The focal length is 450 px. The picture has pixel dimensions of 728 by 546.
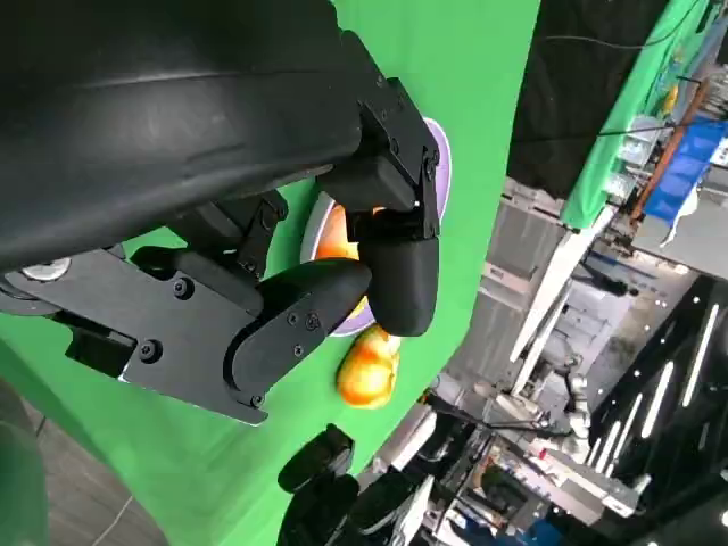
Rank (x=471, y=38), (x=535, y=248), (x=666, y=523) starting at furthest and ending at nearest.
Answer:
(x=666, y=523)
(x=535, y=248)
(x=471, y=38)

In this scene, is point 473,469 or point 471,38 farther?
point 473,469

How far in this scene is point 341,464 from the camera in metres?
0.343

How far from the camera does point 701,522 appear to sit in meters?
3.866

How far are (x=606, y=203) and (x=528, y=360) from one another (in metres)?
1.976

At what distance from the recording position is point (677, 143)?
1006 mm

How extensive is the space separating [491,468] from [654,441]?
2492mm

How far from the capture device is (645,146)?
3.163 feet

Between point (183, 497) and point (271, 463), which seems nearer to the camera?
point (183, 497)

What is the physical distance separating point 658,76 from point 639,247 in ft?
1.982

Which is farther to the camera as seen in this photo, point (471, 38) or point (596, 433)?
point (596, 433)

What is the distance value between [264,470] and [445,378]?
2874 millimetres

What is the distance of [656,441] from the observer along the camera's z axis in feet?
16.123

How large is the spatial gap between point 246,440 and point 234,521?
11.1 centimetres

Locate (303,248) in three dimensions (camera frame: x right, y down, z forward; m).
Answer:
(-0.048, -0.019, 0.319)

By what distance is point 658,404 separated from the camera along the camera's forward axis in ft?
16.528

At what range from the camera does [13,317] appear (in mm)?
185

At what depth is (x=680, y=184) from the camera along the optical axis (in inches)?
40.07

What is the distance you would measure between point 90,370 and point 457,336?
2.403 feet

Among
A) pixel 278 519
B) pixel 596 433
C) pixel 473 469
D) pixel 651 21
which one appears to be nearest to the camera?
pixel 278 519

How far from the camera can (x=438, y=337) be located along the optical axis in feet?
2.501

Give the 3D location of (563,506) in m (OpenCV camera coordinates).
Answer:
(2.082, 2.511, 4.778)

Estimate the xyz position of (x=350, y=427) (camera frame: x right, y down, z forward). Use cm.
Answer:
(-2.6, 20.4, 59.6)
